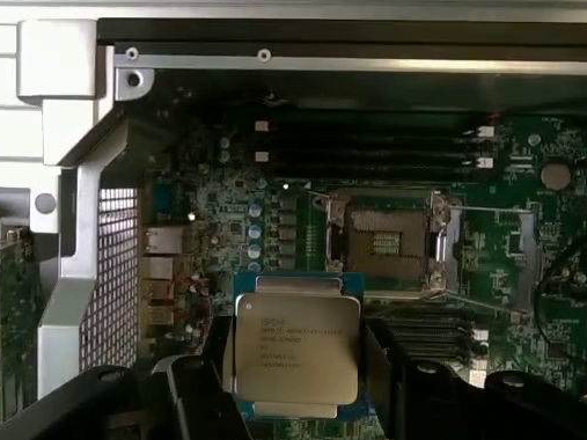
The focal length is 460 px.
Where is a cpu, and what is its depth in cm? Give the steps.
Pixel: (298, 352)
Edges: (292, 275), (295, 415)
Apparent size = sqrt((295 - 292)^2 + (415 - 275)^2) = 140 px
Real size: about 4.2 cm
Depth = focal length * real size / apparent size = 460 * 4.2 / 140 = 13.8 cm
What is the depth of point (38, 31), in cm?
17.4
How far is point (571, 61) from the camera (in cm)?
16.4
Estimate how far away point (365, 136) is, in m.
0.315
